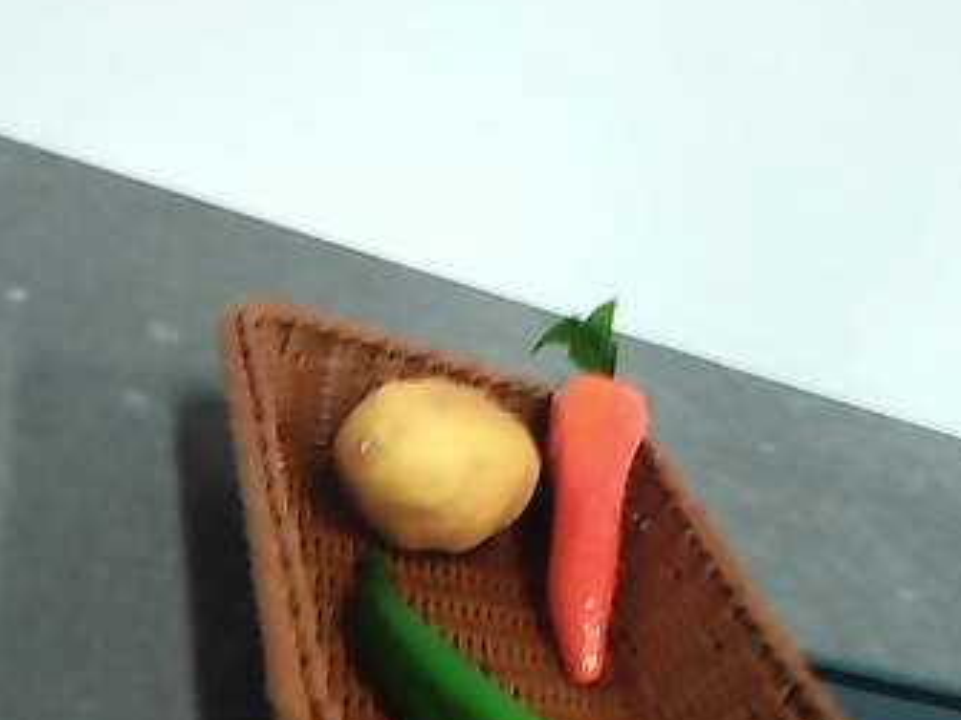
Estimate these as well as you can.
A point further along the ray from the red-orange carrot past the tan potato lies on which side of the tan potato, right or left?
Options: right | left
left
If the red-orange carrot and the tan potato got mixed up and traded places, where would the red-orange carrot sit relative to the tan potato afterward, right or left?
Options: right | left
left
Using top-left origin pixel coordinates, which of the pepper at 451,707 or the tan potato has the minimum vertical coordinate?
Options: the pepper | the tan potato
the tan potato
